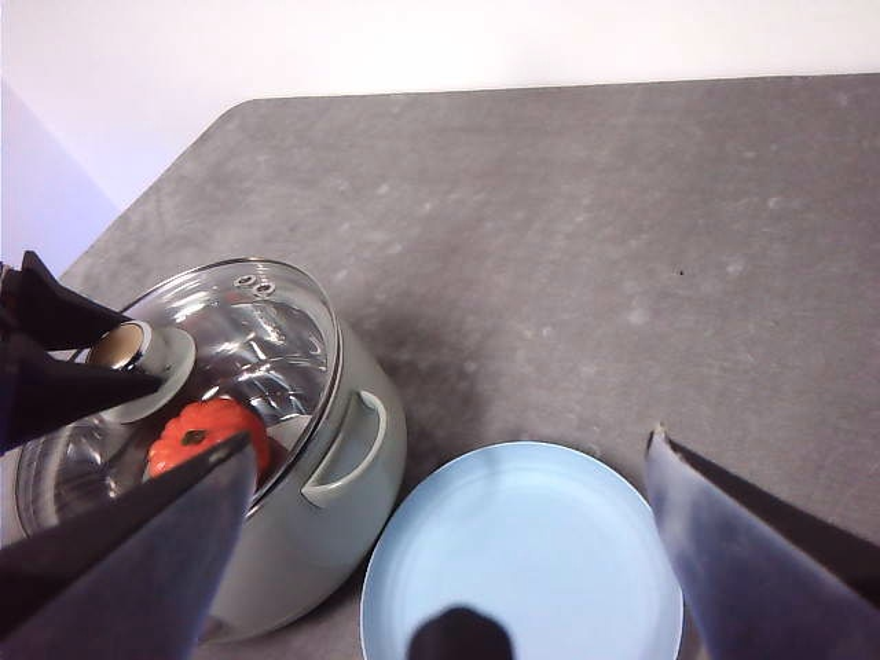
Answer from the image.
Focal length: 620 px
- Counting objects from the left edge of the photo, would the pumpkin at (204, 432) be counted before the steamer at (344, 468)?
- Yes.
- If the arm jogs its gripper a bit to the right in the camera image, does that move it away from or toward the lid at (268, 330)?
- Away from.
- Which way should the gripper drift, left or right, to steer clear of the pumpkin at (204, 432)?
- Right.
- Relative to the lid at (268, 330), which way, right or left in the camera view, is the gripper's sideways misalignment?
- Right.
